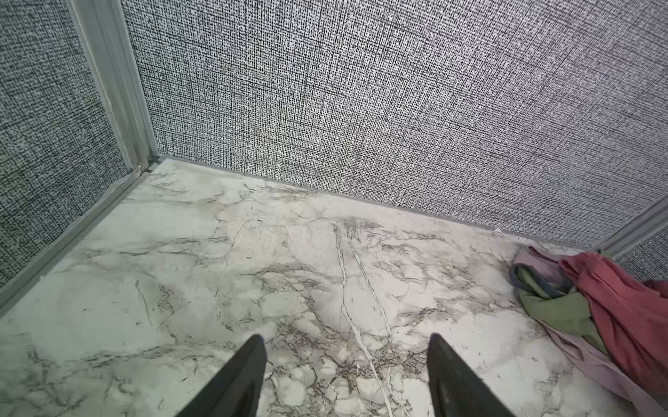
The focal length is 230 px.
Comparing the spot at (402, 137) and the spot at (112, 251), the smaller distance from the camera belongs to the spot at (112, 251).
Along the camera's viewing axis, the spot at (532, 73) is 40.8 cm out.
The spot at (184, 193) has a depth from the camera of 39.4 cm.
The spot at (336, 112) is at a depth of 44.3 cm.
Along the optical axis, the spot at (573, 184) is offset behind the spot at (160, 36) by 19.5 cm.
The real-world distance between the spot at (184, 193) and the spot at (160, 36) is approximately 22.8 cm.
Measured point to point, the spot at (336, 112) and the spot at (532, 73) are 34.7 cm apart.
